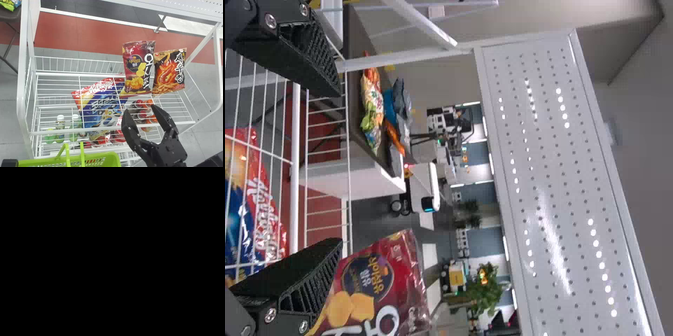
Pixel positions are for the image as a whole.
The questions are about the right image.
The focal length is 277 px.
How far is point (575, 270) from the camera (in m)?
0.39
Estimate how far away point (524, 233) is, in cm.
41.2
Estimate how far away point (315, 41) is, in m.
0.11
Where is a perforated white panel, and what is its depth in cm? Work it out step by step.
Pixel: (554, 189)
Opposite edges: (499, 203), (619, 181)
Size in pixels = sqrt((619 - 499)**2 + (203 - 181)**2) = 122 px
Real size ~ 19.0 cm
Distance = focal length * real size / size in pixels = 277 * 19.0 / 122 = 43.1 cm
